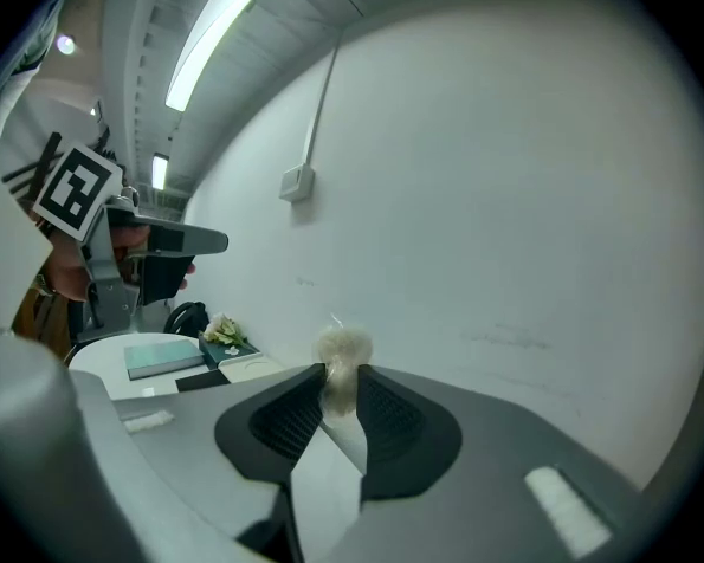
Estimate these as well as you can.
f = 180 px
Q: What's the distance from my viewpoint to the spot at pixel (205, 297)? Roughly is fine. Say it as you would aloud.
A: nine hundred seventeen millimetres
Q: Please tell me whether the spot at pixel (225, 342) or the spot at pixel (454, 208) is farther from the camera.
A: the spot at pixel (225, 342)
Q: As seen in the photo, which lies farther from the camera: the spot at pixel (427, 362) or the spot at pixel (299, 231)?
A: the spot at pixel (299, 231)
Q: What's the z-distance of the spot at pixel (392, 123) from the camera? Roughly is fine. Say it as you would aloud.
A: three hundred twelve millimetres
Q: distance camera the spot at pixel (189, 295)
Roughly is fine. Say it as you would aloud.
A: one thousand two hundred forty-eight millimetres
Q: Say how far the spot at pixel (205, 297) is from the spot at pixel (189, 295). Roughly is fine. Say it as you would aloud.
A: six hundred eighteen millimetres
